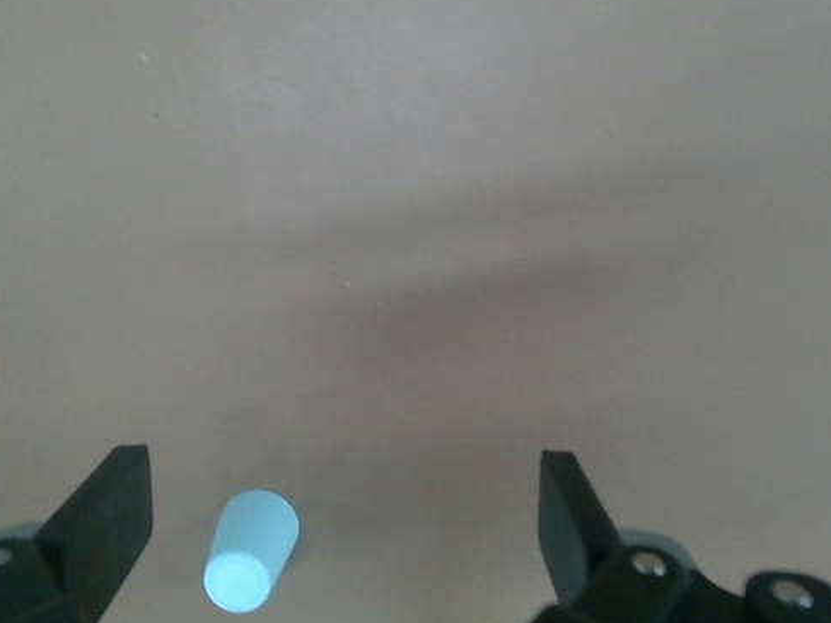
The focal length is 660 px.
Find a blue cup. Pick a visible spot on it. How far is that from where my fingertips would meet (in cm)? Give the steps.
Where the fingertips would meet: at (351, 463), depth ≈ 16.4 cm
Blue cup: at (256, 536), depth ≈ 56.5 cm
Forward = object depth − fingertip depth = 56.5 − 16.4 = 40.1 cm
Right of the fingertips ≈ -10.8 cm
Down from the fingertips ≈ 21.0 cm
Distance = √(forward² + right² + down²) = √(40.1² + (-10.8)² + 21.0²) = 46.5 cm
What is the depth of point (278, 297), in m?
0.594
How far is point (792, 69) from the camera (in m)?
0.554
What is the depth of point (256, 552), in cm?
54.8
